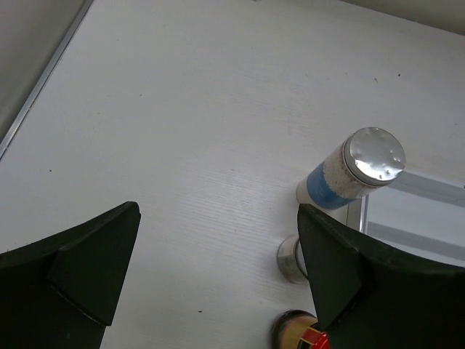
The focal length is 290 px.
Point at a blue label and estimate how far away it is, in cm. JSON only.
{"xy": [323, 196], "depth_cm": 33.5}
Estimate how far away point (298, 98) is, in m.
0.461
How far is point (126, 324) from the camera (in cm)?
33.1
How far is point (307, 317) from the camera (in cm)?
30.1
